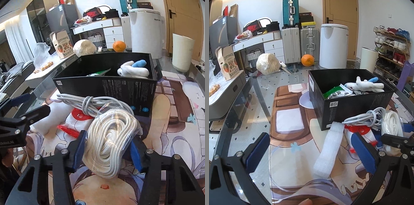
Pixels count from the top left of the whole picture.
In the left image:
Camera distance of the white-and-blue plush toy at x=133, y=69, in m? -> around 0.144m
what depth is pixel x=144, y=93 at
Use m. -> around 0.123m
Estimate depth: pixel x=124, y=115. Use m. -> around 0.108m
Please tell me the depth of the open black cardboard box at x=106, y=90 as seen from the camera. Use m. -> around 0.144m
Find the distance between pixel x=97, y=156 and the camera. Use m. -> around 0.098m
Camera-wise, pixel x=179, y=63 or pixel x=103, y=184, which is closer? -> pixel x=103, y=184
